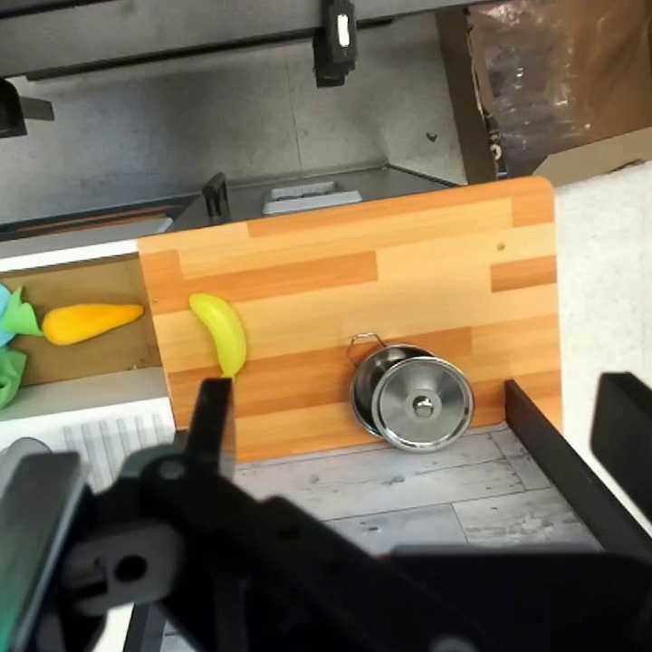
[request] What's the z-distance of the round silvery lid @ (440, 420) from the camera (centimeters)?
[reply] Approximately 62.5 centimeters
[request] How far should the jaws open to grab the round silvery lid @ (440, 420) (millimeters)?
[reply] Approximately 93 millimeters
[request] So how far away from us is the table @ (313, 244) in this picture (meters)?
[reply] Approximately 0.631 meters
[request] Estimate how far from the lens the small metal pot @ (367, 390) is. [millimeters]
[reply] Approximately 646 millimeters
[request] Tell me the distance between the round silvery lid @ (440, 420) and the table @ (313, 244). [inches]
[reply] Approximately 8.1 inches
